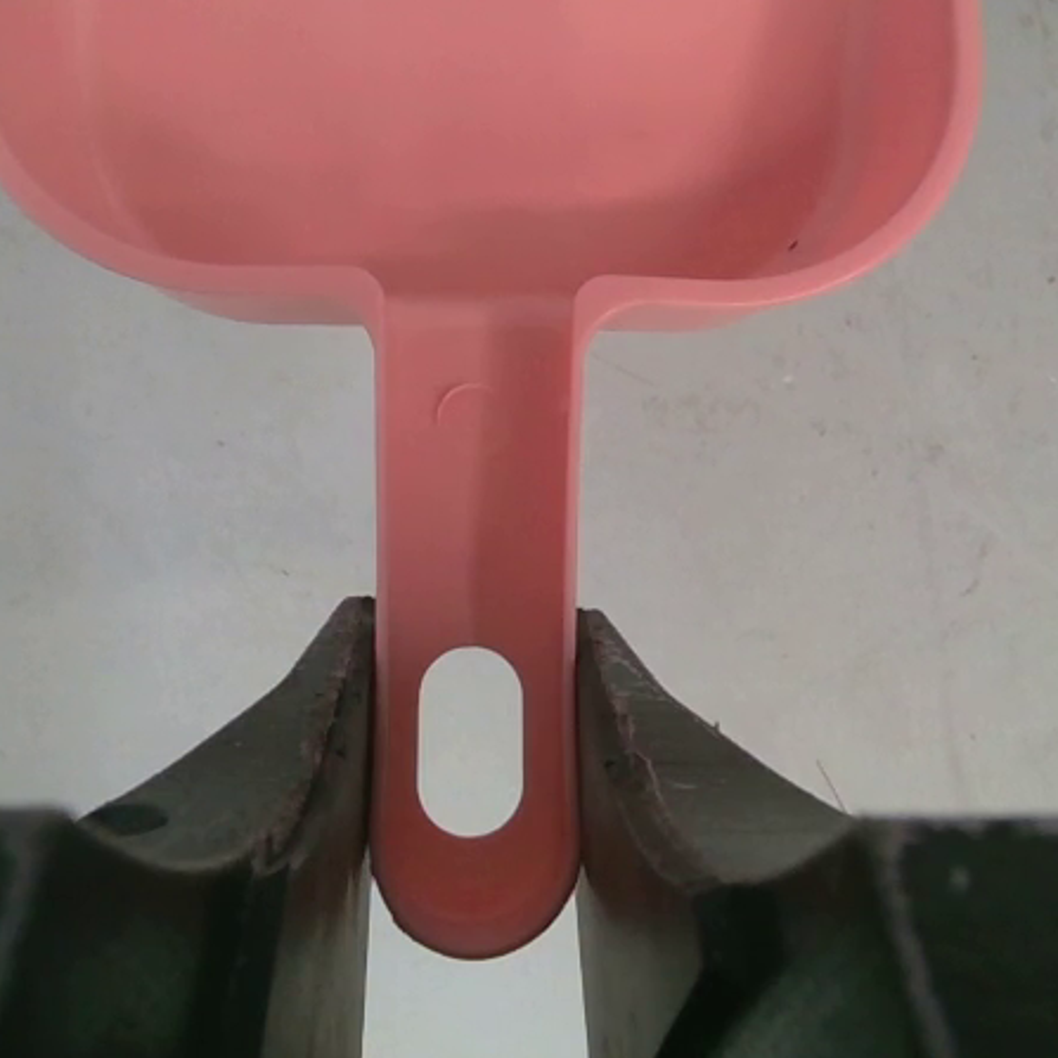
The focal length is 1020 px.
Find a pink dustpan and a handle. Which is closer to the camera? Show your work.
Pink dustpan: pixel (476, 143), depth ≈ 15.9 cm
Handle: pixel (476, 360), depth ≈ 12.6 cm
Depths: 12.6 < 15.9
Answer: handle
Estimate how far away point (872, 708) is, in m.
0.263
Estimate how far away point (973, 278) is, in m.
0.262
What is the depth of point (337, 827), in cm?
8.6
